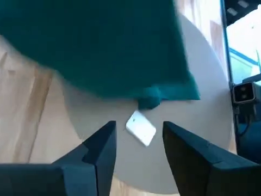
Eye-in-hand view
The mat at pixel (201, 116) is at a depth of 14.0 in.
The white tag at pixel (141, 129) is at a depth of 11.1 in.
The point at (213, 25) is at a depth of 18.5 in.
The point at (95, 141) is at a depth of 2.9 in.
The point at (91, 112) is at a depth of 9.8 in.
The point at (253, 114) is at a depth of 15.2 in.
